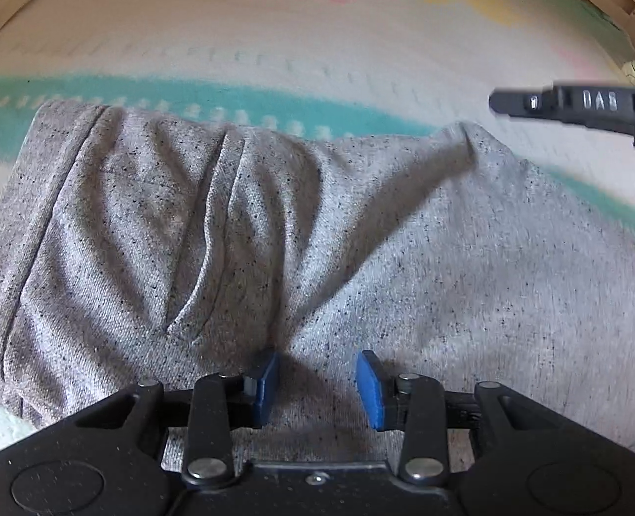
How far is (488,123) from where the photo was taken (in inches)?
12.83

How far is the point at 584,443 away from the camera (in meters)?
0.056

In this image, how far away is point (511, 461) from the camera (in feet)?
0.179

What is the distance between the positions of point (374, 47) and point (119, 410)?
374mm

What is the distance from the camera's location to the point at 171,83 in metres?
0.245

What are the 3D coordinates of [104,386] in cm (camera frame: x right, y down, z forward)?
(-8.9, 5.2, 12.8)

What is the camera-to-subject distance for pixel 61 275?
149 millimetres

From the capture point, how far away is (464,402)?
93mm

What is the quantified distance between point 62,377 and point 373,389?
0.134 metres

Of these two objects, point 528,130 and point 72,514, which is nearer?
point 72,514

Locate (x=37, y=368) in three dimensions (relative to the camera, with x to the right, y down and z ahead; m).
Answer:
(-0.131, 0.049, 0.129)

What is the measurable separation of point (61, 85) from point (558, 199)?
404mm

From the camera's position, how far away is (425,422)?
7.6 centimetres

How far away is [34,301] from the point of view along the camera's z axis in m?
0.139

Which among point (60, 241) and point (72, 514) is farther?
point (60, 241)

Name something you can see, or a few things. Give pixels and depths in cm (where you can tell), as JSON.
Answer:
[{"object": "pastel blanket", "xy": [264, 31], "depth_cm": 30.0}, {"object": "grey speckled pants", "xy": [225, 228]}]

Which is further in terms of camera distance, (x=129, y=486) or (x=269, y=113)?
(x=269, y=113)

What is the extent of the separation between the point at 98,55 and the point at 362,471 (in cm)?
35.3
